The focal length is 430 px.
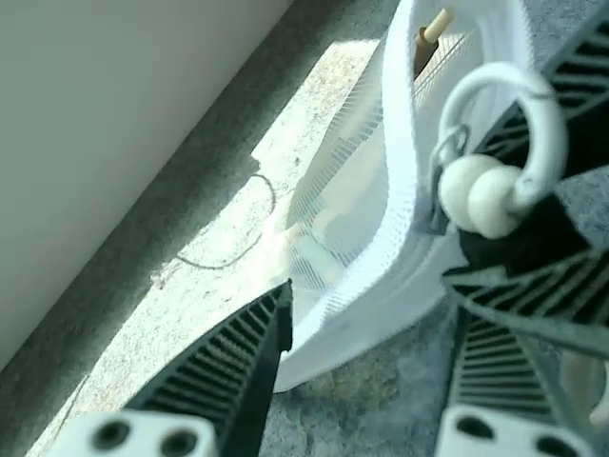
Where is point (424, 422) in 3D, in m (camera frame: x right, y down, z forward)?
(0.059, 0.095, 0.213)

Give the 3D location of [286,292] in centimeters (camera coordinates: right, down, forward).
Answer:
(-0.5, 2.0, 13.1)

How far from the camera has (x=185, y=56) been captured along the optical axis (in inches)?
18.05

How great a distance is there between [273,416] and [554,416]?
0.207 m

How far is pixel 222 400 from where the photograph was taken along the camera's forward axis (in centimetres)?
8.8

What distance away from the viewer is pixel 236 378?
0.310 ft

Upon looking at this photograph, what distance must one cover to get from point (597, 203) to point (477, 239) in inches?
7.40

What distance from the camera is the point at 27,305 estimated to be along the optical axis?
1.390ft

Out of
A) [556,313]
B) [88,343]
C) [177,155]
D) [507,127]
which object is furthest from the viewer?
[177,155]

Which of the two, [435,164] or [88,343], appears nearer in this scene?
[435,164]

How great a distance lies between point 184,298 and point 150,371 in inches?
2.33

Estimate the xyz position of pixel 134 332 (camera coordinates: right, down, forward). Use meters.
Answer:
(-0.140, 0.086, 0.356)

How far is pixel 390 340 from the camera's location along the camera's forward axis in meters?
0.242

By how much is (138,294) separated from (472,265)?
0.348 metres

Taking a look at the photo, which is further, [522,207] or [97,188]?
[97,188]

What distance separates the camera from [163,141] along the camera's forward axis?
470 mm

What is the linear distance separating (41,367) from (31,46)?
282 millimetres

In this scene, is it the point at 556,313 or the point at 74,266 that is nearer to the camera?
the point at 556,313

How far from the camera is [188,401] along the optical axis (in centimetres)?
8.6

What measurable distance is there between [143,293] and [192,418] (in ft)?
1.049

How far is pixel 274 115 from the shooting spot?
42.3 centimetres

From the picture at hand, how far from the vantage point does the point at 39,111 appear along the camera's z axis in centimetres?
38.2

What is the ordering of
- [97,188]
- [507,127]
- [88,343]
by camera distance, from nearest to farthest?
[507,127], [88,343], [97,188]
